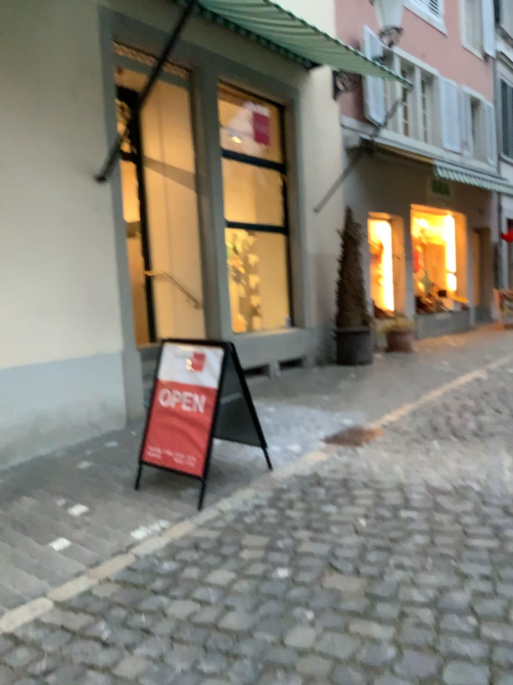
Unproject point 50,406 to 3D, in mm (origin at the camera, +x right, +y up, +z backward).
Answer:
(-1712, -599, -4777)

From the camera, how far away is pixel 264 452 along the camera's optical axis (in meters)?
4.24

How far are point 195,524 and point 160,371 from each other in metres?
1.09

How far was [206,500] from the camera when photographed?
367 cm

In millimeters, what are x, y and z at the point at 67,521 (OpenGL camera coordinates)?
(-1137, -1124, -3441)

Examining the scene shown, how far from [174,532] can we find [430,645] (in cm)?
163

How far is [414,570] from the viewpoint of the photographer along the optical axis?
2.50m

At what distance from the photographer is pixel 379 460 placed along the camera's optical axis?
4094 millimetres

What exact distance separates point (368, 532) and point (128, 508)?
1.53 meters

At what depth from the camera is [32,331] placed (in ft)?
15.5

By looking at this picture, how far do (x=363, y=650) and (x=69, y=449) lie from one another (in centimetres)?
324

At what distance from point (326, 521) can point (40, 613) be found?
58.8 inches

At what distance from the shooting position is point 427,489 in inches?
135

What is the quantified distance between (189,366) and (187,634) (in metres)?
1.82

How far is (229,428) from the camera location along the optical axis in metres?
4.05

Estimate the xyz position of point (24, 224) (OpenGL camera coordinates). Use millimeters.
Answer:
(-1877, 893, -4633)

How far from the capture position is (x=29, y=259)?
4676 millimetres

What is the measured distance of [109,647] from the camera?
223 cm
